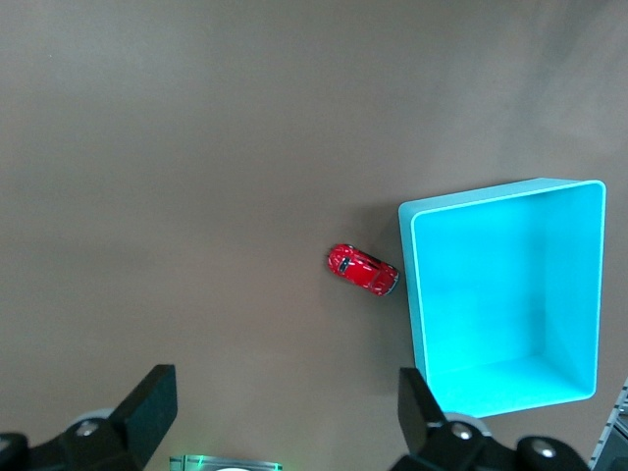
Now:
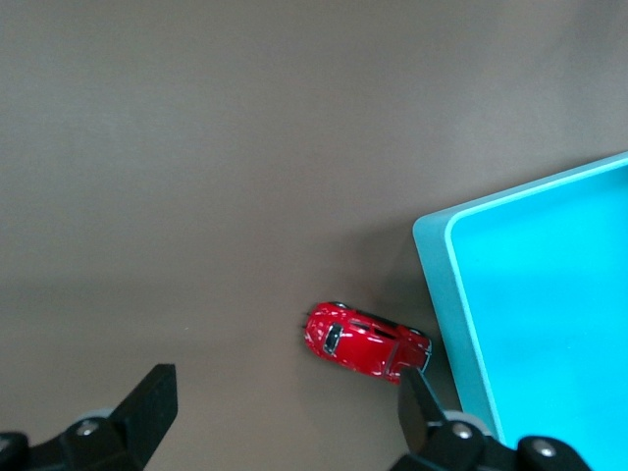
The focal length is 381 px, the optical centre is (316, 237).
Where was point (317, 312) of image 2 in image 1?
[336, 249]
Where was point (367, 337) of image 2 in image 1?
[363, 266]
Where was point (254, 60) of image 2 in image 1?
[320, 96]
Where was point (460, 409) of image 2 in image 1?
[409, 313]
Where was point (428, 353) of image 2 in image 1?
[395, 279]
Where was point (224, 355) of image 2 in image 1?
[279, 266]
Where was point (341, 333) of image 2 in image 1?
[349, 262]
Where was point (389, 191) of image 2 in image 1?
[388, 184]
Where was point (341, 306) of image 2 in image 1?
[351, 247]
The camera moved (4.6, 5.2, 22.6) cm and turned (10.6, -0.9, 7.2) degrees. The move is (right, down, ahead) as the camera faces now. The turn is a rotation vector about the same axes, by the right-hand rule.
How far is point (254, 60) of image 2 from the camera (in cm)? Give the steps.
Same point in image 1: (320, 96)
Lens distortion: small
Corrected for the turn = (320, 96) rotated by (-10.6, 0.9, -7.2) degrees = (313, 172)
Shift in y = 172 - 60 = 112 px
Pixels from centre = 172 - 237 = -65 px
Depth = (focal length * move down - pixels from centre * move ahead) / shift = (381 * 5.2 - (-65) * 22.6) / 112 = (1981.2 - (-1469)) / 112 = 3450.2 / 112 = 30.8 cm
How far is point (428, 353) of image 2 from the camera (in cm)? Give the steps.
Same point in image 1: (395, 279)
Lens distortion: small
Corrected for the turn = (395, 279) rotated by (-10.6, 0.9, -7.2) degrees = (414, 342)
Shift in x = 414 - 428 = -14 px
Pixels from centre = 414 - 316 = 98 px
Depth = (focal length * move right - pixels from centre * move ahead) / shift = (381 * 4.6 - 98 * 22.6) / (-14) = (1752.6 - 2214.8) / (-14) = -462.2 / (-14) = 33.0 cm
